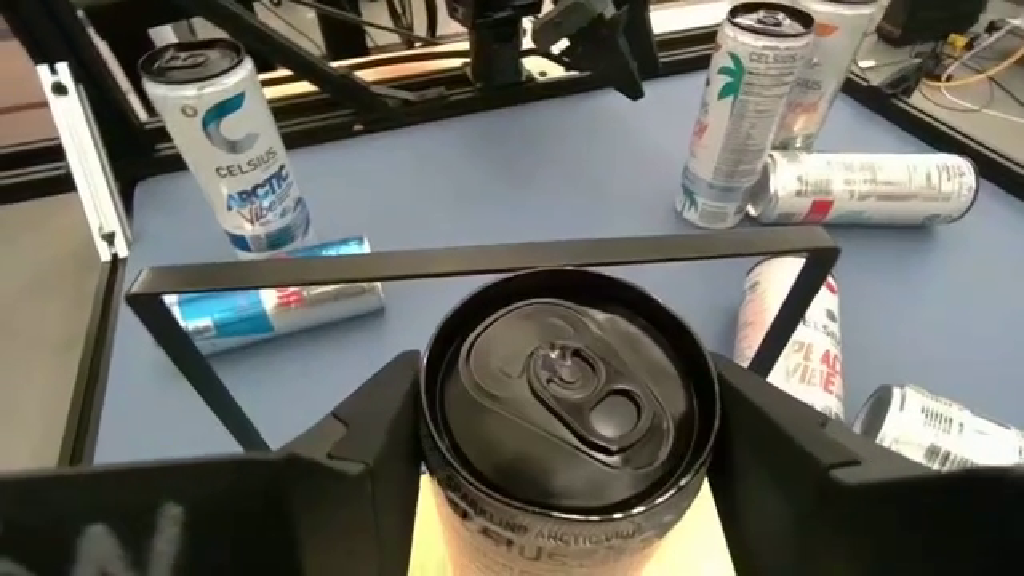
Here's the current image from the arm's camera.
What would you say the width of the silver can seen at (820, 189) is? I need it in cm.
Around 5.4 centimeters, I'd say.

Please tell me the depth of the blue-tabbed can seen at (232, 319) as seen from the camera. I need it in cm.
Maybe 31.2 centimeters.

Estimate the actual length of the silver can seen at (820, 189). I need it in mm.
It's 159 millimeters long.

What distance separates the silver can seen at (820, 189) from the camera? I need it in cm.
The silver can seen at (820, 189) sits about 38.8 centimeters away.

